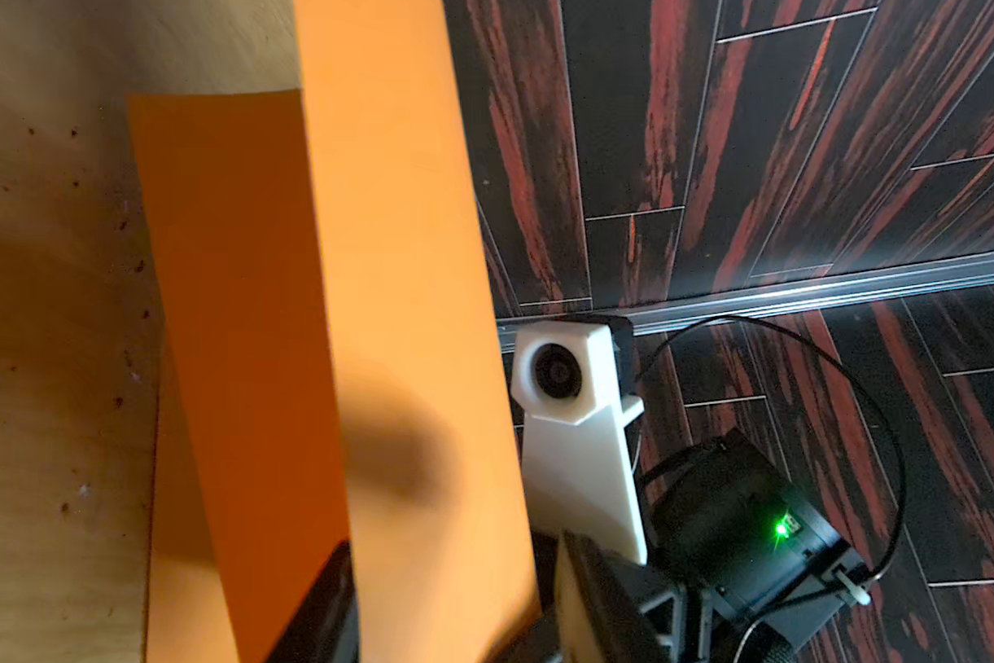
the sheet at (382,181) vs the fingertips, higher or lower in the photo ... higher
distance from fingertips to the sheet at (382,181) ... 6cm
